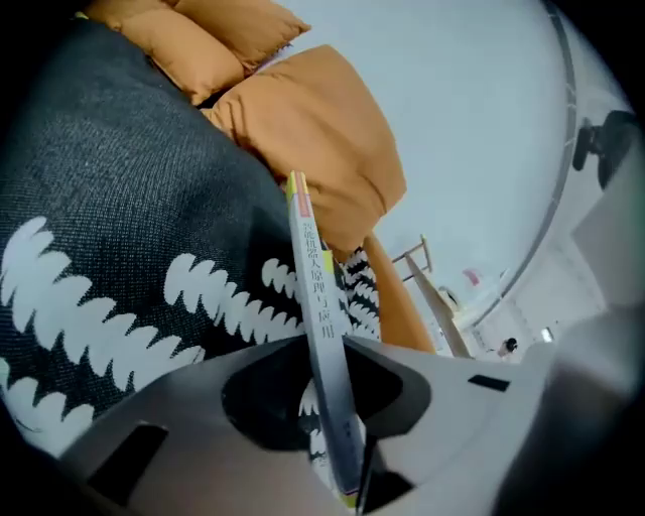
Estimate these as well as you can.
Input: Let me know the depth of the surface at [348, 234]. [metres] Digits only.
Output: 0.407
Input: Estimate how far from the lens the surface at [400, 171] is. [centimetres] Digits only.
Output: 41.1
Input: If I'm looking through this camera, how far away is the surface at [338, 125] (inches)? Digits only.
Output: 10.6
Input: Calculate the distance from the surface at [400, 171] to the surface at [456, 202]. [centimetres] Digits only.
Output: 55.2
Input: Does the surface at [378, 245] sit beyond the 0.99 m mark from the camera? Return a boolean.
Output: False
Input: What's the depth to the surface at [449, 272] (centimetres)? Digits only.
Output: 102.0
